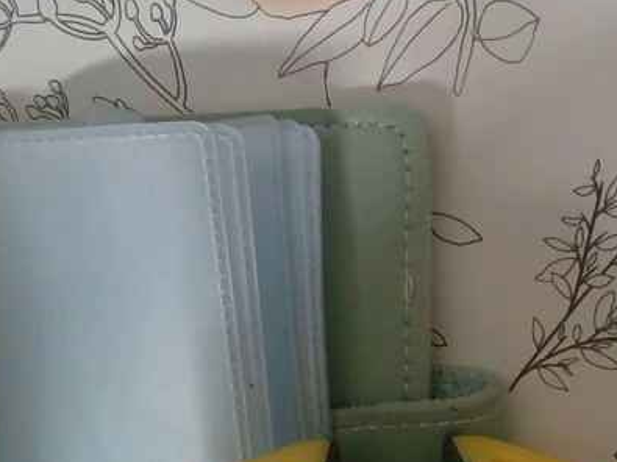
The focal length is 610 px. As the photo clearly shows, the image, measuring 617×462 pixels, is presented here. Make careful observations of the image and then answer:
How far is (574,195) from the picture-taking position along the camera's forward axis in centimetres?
8.7

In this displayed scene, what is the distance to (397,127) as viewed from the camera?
0.09 meters

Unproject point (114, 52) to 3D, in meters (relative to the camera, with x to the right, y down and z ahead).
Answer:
(-0.035, -0.032, 0.116)

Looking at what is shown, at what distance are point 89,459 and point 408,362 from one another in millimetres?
55

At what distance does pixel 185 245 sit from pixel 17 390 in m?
0.04

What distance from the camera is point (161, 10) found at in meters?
0.11

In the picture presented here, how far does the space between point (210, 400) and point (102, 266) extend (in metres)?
0.03

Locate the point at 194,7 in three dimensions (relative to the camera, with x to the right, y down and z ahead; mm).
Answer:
(-19, -39, 109)

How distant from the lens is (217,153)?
8.8 centimetres

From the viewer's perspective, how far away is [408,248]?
0.09 meters

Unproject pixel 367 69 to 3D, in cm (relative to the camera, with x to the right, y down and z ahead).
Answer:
(1.0, -2.6, 9.8)

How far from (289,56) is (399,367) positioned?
54mm

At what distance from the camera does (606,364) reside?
8.6 cm

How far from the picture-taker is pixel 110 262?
97 mm

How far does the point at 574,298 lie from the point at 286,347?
44 mm

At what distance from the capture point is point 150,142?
9.1 cm

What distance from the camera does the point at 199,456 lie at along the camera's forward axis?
0.10m
